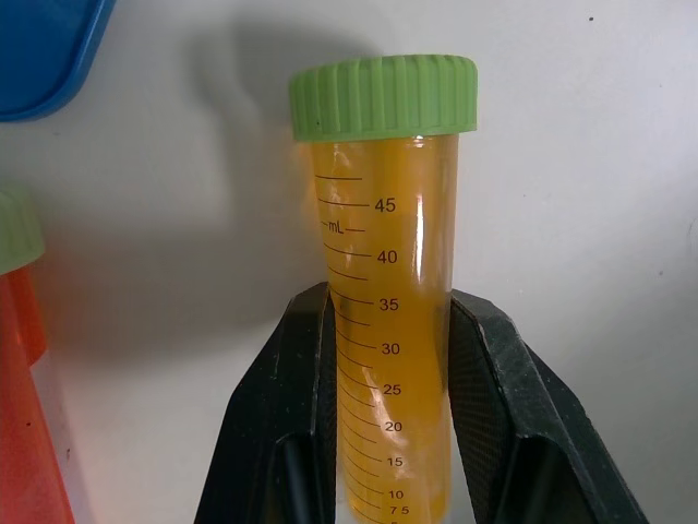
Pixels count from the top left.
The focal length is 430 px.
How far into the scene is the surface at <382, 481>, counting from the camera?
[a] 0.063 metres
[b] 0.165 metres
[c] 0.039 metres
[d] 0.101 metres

[d] 0.101 metres

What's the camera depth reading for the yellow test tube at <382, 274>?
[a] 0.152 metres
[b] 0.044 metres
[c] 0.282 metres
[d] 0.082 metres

[d] 0.082 metres

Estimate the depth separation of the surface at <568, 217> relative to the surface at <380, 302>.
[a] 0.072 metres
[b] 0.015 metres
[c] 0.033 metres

[c] 0.033 metres

